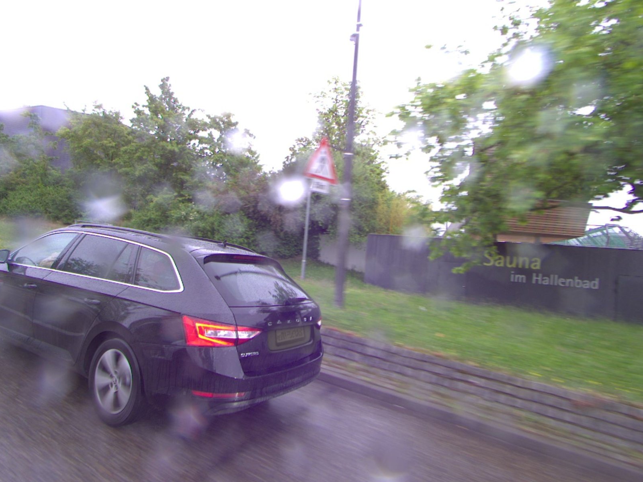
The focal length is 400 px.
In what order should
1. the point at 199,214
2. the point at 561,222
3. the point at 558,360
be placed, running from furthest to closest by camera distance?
the point at 199,214 → the point at 561,222 → the point at 558,360

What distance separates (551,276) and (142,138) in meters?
26.5

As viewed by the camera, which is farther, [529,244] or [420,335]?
[529,244]

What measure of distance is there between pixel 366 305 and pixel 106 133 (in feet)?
93.4

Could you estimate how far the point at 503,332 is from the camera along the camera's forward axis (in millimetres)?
6064

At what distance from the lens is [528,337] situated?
5.91m

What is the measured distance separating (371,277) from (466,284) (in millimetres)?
4703

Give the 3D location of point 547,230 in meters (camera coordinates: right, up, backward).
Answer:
(9.52, 0.41, -17.15)

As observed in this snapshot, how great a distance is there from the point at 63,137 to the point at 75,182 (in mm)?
3335

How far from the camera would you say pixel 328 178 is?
6.68 m

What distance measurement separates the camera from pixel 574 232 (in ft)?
56.0

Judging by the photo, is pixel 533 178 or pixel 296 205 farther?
pixel 296 205

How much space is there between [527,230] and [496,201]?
9238 millimetres

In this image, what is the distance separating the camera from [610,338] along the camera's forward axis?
6.14 metres

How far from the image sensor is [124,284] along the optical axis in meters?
3.12

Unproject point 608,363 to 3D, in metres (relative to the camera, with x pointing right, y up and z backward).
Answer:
(3.55, -1.46, -5.01)

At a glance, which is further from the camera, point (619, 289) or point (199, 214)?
point (199, 214)

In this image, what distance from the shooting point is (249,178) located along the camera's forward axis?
72.5 feet

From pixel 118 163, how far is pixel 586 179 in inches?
1102

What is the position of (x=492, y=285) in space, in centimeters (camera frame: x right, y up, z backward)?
(820, -207, -1930)

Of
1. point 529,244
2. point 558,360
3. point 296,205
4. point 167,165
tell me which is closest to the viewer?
point 558,360

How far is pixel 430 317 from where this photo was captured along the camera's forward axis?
21.6 ft

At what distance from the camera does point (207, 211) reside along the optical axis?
2412 centimetres
